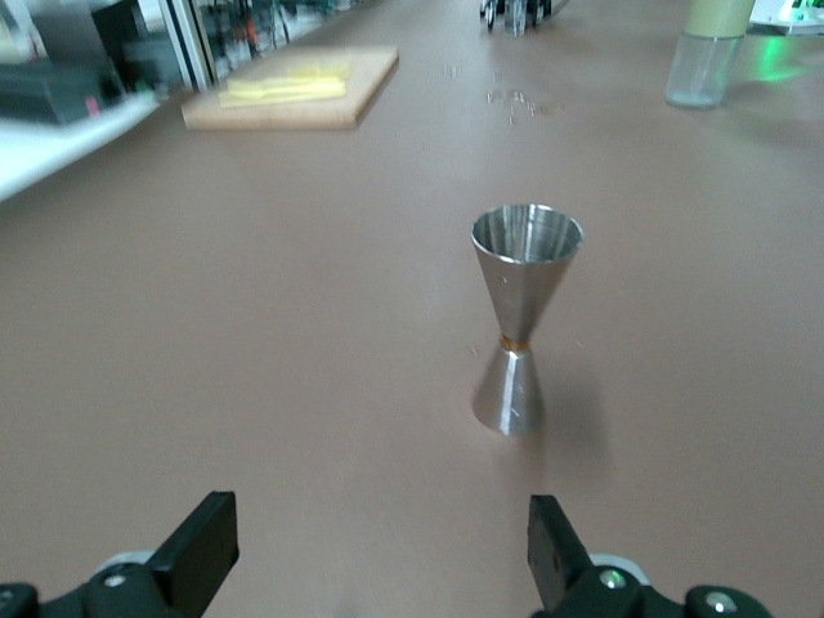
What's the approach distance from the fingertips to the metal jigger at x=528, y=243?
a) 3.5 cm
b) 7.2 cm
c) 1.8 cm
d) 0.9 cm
b
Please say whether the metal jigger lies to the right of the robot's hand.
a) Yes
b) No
a
